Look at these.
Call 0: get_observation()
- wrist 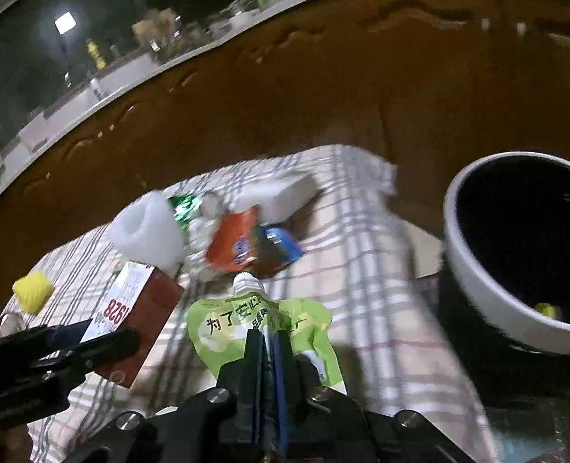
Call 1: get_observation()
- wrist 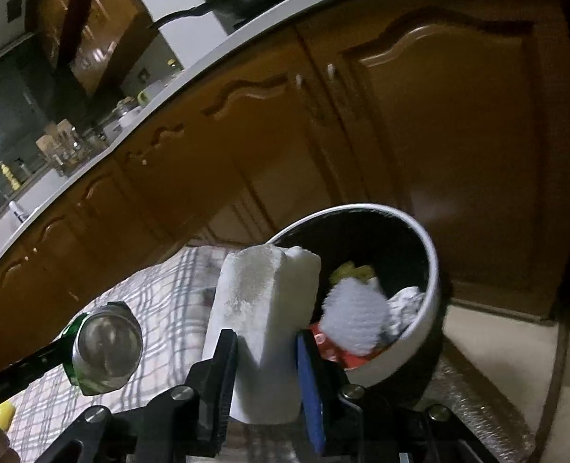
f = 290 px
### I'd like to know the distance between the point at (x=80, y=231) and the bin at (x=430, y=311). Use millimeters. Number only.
1636

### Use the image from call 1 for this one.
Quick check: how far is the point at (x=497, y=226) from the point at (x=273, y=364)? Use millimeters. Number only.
543

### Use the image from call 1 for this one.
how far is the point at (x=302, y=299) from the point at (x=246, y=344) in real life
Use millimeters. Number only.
32

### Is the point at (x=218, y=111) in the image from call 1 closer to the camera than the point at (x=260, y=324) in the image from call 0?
no

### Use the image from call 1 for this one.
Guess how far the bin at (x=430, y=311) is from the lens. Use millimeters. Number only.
179

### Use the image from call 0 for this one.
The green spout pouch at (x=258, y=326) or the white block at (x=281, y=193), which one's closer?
green spout pouch

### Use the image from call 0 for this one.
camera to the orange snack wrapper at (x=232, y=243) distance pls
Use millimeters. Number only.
255

